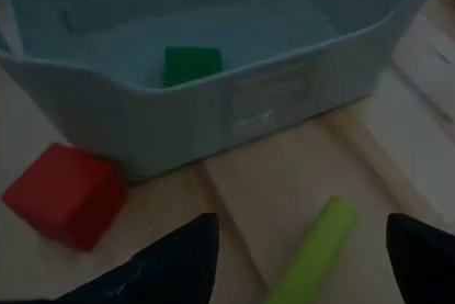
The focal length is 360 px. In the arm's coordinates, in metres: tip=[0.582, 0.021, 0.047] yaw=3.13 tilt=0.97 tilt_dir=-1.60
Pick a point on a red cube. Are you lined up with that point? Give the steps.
Red cube: at (67, 195)
Where the gripper would land if lowered vertically: (297, 262)
Offset right in the image ~ -0.089 m
Offset up in the image ~ 0.022 m
Image right, in the arm's axes = (cos(yaw), sin(yaw)) = (cos(3.13), sin(3.13)) = (-1.000, 0.012)
Image up, in the arm's axes = (-sin(yaw), cos(yaw)) = (-0.012, -1.000)
Move = offset right * image right + offset up * image up = -0.089 * (-1.000, 0.012) + 0.022 * (-0.012, -1.000) = (0.089, -0.023) m
Target = tip + move = (0.582, 0.021) + (0.089, -0.023) = (0.671, -0.002) m
Length of the move = sqrt(0.089**2 + (-0.023)**2) = 0.092 m
Lined up (within 0.02 m)? 0.092 >= 0.02, so no
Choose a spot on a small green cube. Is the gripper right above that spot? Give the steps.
Small green cube: at (192, 62)
Where the gripper would land if lowered vertically: (297, 262)
Offset right in the image ~ -0.054 m
Offset up in the image ~ 0.113 m
Image right, in the arm's axes = (cos(yaw), sin(yaw)) = (cos(3.13), sin(3.13)) = (-1.000, 0.012)
Image up, in the arm's axes = (-sin(yaw), cos(yaw)) = (-0.012, -1.000)
Move = offset right * image right + offset up * image up = -0.054 * (-1.000, 0.012) + 0.113 * (-0.012, -1.000) = (0.053, -0.114) m
Target = tip + move = (0.582, 0.021) + (0.053, -0.114) = (0.635, -0.093) m
Length of the move = sqrt(0.053**2 + (-0.114)**2) = 0.126 m
Lined up (within 0.02 m)? 0.126 >= 0.02, so no
